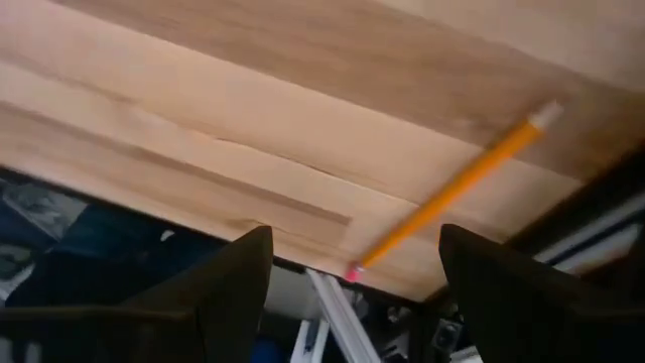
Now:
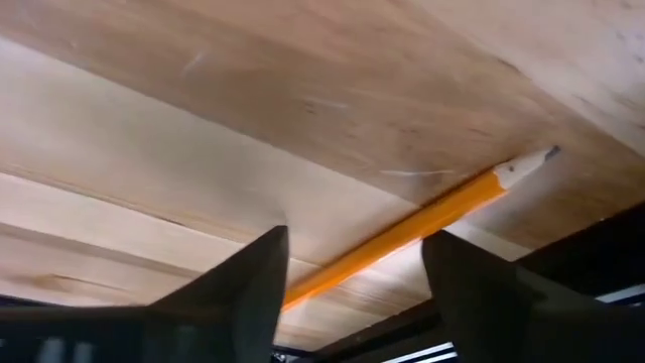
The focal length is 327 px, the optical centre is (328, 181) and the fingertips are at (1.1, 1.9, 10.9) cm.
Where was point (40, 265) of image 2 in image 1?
[248, 213]
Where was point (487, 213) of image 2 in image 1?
[533, 150]
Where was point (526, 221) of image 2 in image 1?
[565, 153]
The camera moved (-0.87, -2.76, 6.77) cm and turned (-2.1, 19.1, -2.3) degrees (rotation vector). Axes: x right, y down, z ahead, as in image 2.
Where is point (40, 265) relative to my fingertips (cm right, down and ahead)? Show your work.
Same point in image 1: (248, 213)
Lens distortion: small
Without the rotation = (248, 213) rotated by (2.1, -19.1, 2.3) degrees = (116, 199)
Disparity in x = 116 - 40 = 76 px
Pixels from centre = 116 - 328 = -212 px
Depth = (focal length * move right - pixels from centre * move ahead) / disparity = (327 * (-0.87) - (-212) * 6.77) / 76 = (-284.49 - (-1435.24)) / 76 = 1150.75 / 76 = 15.1 cm
Right of the camera = (x - centre x) * depth / focal length = (40 - 328) * 15.1 / 327 = -13.3 cm
Down from the camera = (y - centre y) * depth / focal length = (265 - 181) * 15.1 / 327 = 3.9 cm
From the fingertips = (right, down, depth) - fingertips = (-13.3, 3.9, 15.1) - (1.1, 1.9, 10.9) = (-14.4, 2.0, 4.2) cm
Is that point where the fingertips would close? no
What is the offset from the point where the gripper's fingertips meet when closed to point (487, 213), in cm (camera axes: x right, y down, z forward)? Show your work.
Same point in image 1: (533, 150)
Lens distortion: small
Without the rotation = (533, 150) rotated by (2.1, -19.1, 2.3) degrees = (405, 148)
Disparity in x = 405 - 487 = -82 px
Pixels from centre = 405 - 328 = 77 px
Depth = (focal length * move right - pixels from centre * move ahead) / disparity = (327 * (-0.87) - 77 * 6.77) / (-82) = (-284.49 - 521.29) / (-82) = -805.78 / (-82) = 9.8 cm
Right of the camera = (x - centre x) * depth / focal length = (487 - 328) * 9.8 / 327 = 4.8 cm
Down from the camera = (y - centre y) * depth / focal length = (213 - 181) * 9.8 / 327 = 1.0 cm
From the fingertips = (right, down, depth) - fingertips = (4.8, 1.0, 9.8) - (1.1, 1.9, 10.9) = (3.7, -0.9, -1.1) cm
Is that point where the fingertips would close? maybe
